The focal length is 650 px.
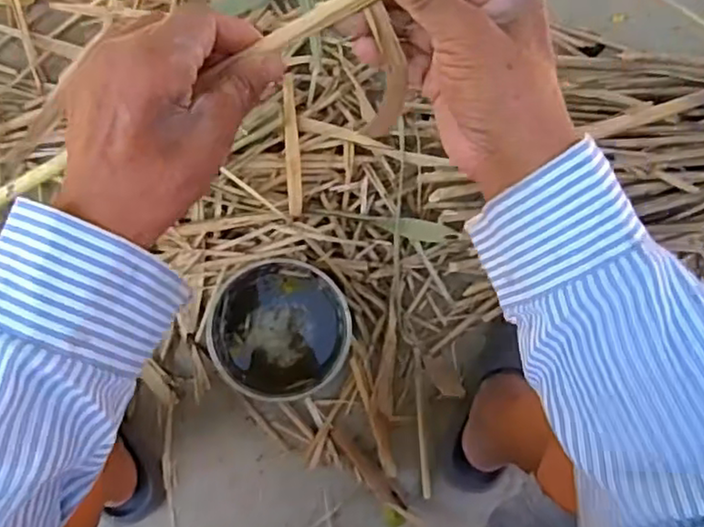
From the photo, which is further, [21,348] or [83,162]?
[83,162]

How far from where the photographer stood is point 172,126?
29.8 centimetres

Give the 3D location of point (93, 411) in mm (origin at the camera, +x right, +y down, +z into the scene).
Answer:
(-120, 69, 303)

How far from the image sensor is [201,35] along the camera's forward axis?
0.30m

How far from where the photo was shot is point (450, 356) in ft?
2.75

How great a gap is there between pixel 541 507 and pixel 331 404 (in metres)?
0.40

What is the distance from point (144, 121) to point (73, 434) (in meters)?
0.15

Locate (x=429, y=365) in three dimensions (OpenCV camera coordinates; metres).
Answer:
(0.100, 0.132, 0.843)

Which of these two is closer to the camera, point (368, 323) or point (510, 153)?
point (510, 153)

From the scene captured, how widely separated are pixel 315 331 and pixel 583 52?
1.739ft

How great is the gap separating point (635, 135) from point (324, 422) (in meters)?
0.51

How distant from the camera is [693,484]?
0.999 ft

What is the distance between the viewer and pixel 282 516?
80.7cm

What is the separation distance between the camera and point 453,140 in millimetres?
336

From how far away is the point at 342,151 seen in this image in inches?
31.85

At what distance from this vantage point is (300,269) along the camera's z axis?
79.2 centimetres

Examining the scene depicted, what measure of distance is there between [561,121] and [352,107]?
536 millimetres

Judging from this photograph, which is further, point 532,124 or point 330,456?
point 330,456

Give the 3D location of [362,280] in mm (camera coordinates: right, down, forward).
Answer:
(12, 21, 813)

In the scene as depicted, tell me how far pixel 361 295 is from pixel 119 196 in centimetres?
54.6

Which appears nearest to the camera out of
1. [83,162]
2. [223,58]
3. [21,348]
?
[21,348]

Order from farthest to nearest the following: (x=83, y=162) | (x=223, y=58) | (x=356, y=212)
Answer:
1. (x=356, y=212)
2. (x=223, y=58)
3. (x=83, y=162)

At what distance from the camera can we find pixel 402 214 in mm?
840
